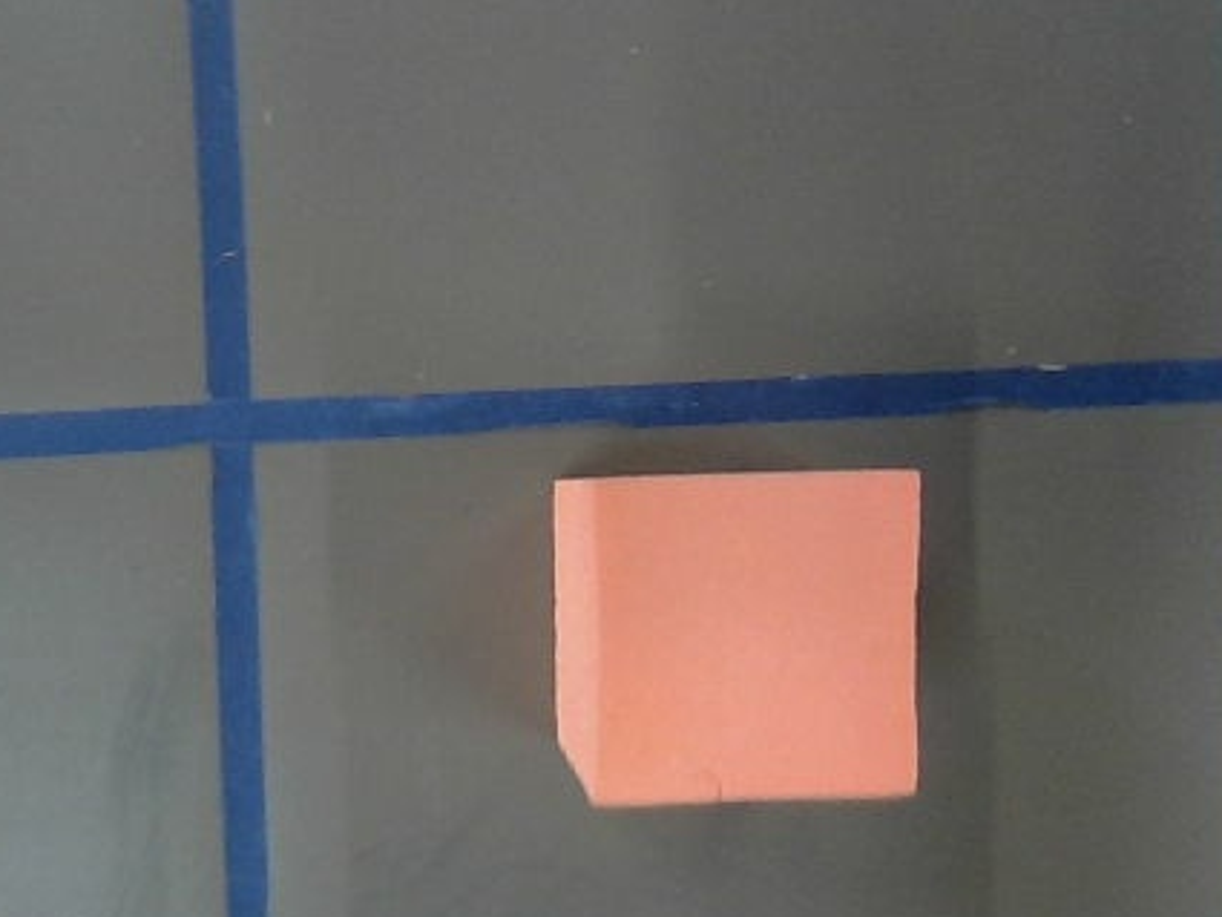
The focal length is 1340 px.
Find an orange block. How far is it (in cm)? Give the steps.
Location: (731, 607)
Edge pixels: (735, 476), (742, 798)
Size in the image = √((742 − 735)² + (798 − 476)²) = 322 px
Real size ≈ 5.9 cm
Distance = focal length × real size / size in the image = 1340 × 5.9 / 322 = 24.6 cm
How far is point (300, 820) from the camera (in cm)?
30.5
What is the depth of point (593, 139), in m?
0.294
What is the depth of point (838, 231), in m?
0.295
